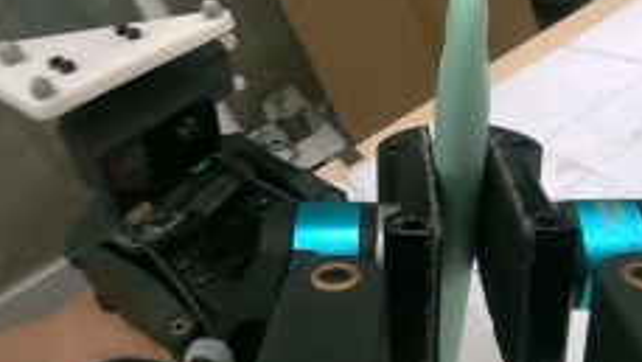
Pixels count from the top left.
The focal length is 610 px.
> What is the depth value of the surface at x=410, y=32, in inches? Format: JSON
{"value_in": 75.4}
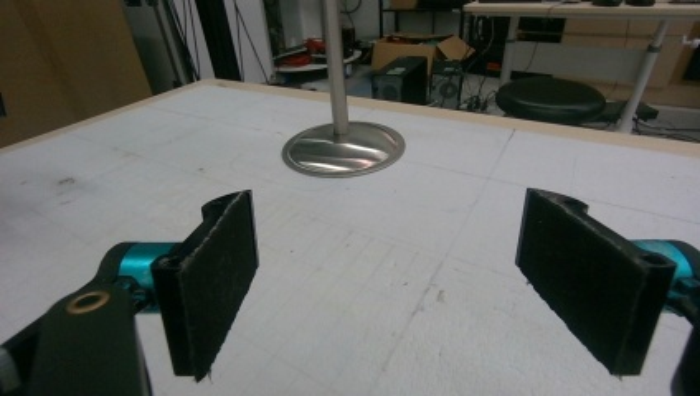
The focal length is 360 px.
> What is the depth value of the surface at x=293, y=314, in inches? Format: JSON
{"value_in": 9.2}
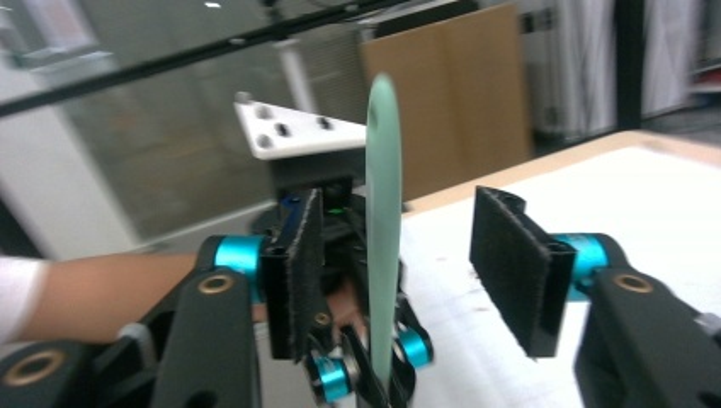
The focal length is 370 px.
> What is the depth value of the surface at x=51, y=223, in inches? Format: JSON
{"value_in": 91.9}
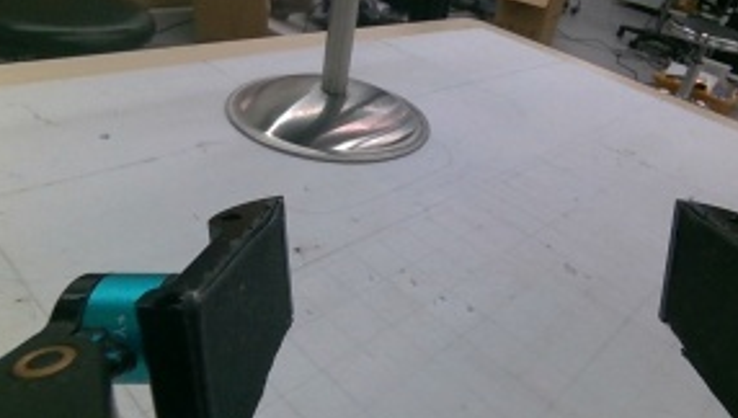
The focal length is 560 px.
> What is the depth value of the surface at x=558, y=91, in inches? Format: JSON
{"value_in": 21.7}
